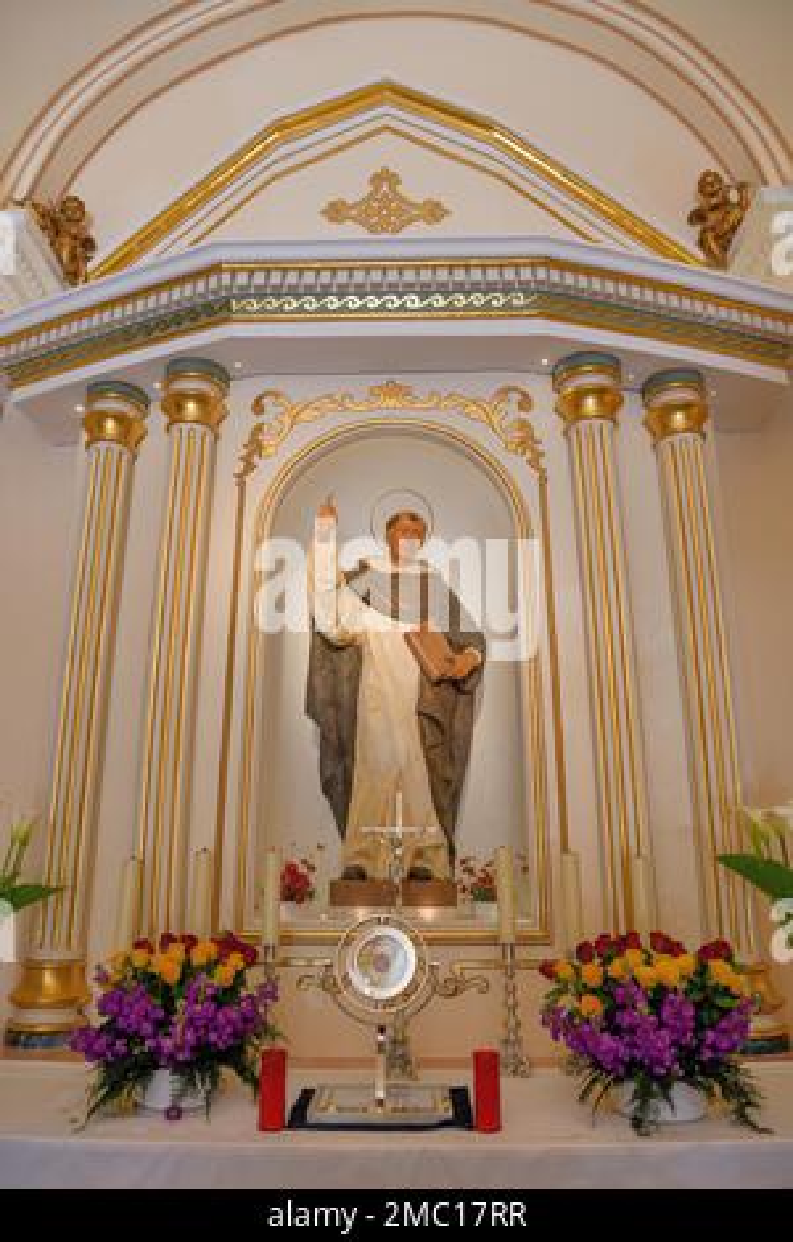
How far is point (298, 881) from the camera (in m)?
4.36
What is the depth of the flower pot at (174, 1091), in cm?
268.0
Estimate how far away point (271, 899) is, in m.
3.23
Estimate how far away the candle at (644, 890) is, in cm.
364.5
